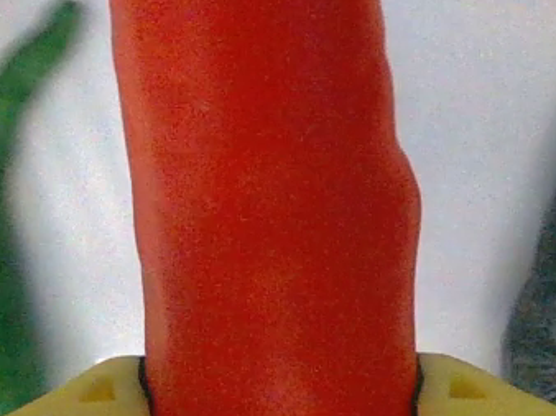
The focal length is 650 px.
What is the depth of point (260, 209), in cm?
6.5
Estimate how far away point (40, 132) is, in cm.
21.0
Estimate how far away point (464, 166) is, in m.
0.194
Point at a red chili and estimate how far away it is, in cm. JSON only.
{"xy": [278, 194], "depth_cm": 6.5}
